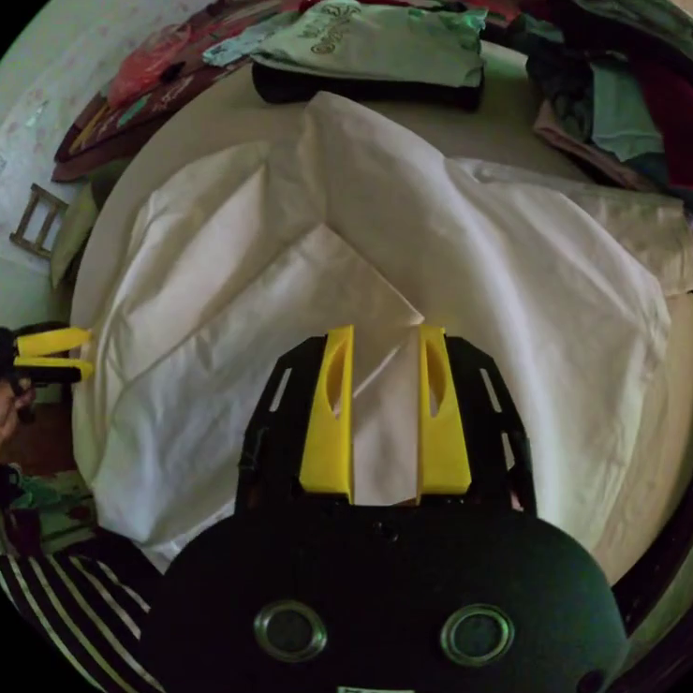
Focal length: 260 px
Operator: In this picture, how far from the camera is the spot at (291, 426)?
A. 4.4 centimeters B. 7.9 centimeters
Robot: B
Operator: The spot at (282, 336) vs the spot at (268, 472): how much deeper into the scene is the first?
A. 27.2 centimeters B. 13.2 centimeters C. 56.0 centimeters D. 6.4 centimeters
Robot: B
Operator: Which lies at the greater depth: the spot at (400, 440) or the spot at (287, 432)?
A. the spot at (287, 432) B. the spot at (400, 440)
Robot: B
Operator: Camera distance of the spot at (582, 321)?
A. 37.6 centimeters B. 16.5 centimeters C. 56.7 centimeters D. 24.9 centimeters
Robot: B
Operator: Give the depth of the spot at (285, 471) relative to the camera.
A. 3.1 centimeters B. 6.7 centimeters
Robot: B
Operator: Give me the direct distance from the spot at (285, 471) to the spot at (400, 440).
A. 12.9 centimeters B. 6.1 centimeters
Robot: A
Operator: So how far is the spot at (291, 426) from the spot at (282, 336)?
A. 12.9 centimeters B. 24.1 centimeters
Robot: A
